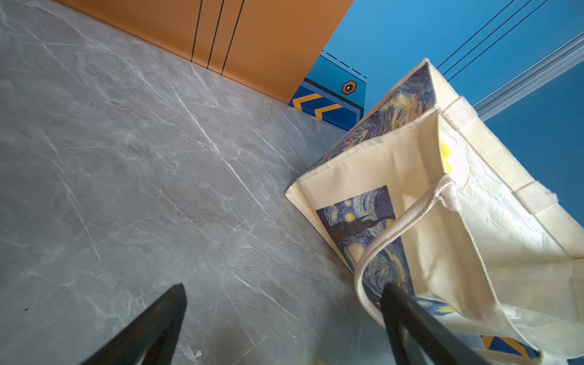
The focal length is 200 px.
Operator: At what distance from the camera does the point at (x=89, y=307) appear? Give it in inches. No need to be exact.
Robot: 9 inches
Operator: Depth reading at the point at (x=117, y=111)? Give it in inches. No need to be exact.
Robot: 13 inches
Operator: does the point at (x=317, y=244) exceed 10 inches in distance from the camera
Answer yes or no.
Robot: yes
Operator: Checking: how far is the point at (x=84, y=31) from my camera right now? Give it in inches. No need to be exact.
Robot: 15 inches
